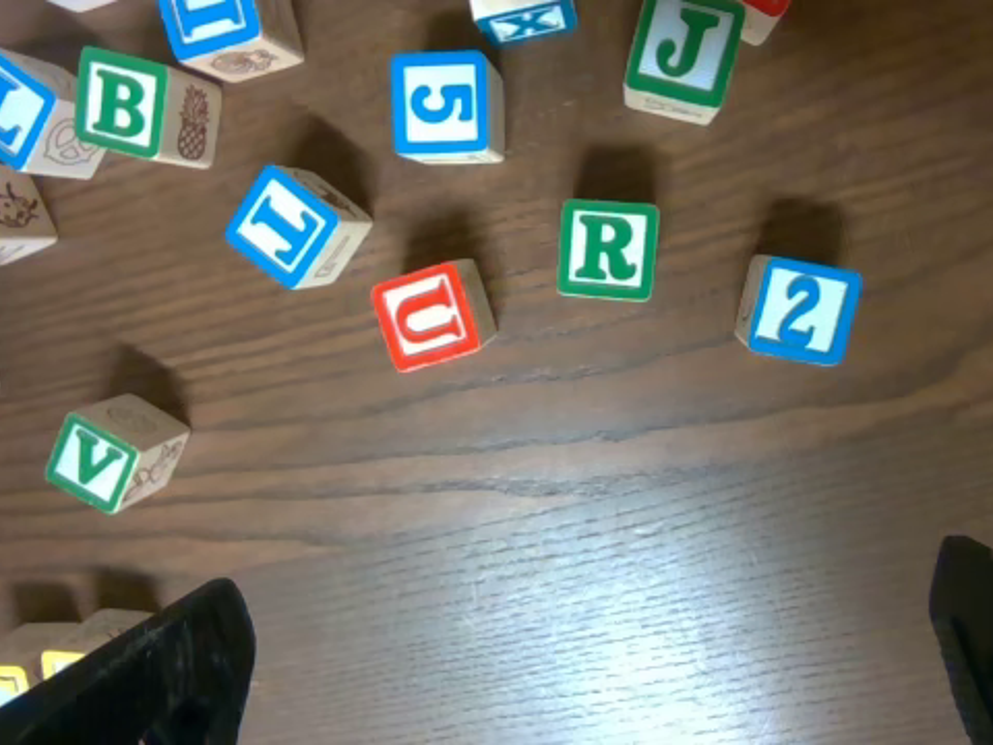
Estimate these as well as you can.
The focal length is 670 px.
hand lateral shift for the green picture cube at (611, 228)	right 13 millimetres
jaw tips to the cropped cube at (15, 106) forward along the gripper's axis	161 millimetres
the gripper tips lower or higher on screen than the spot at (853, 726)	higher
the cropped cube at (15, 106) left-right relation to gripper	left
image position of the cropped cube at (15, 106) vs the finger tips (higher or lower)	higher
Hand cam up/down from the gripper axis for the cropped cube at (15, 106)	up
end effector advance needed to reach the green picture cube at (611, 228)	136 millimetres
